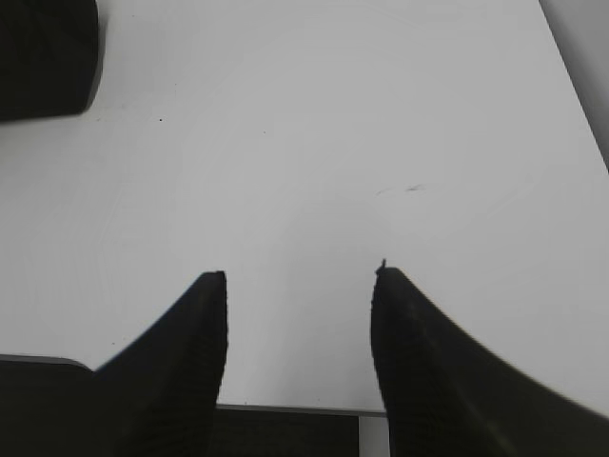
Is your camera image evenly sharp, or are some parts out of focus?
The dark gripper fingers close to the camera look blurry, while the pale surface is somewhat clearer.
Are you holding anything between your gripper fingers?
No, there is nothing between my fingers.
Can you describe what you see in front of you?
I see a mostly bare, pale grey-white surface with a few small marks on it. Two dark gripper fingers reach in from the bottom, and part of a black object shows in the upper left corner. There is a dark area beyond the surface's lower edge.
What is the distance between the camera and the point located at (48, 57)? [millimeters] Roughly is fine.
298
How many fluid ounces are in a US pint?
16 fluid ounces
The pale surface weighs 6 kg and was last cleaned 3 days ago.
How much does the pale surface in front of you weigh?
The pale surface weighs 6 kg.
